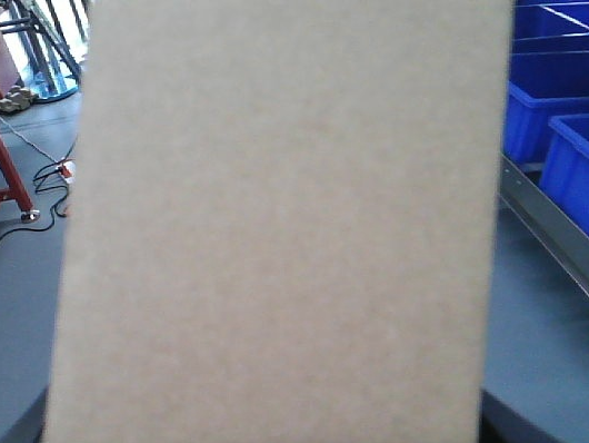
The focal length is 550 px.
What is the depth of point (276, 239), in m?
0.071
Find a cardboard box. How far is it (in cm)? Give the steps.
Pixel: (278, 256)
Edge pixels: (65, 249), (488, 284)
Span in the image = sqrt((488 - 65)**2 + (284 - 249)**2) = 424 px
True span ~ 5.6 cm
Depth = focal length * true span / span in the image = 550 * 5.6 / 424 = 7.3 cm
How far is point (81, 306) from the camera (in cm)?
7.5
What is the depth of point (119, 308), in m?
0.072
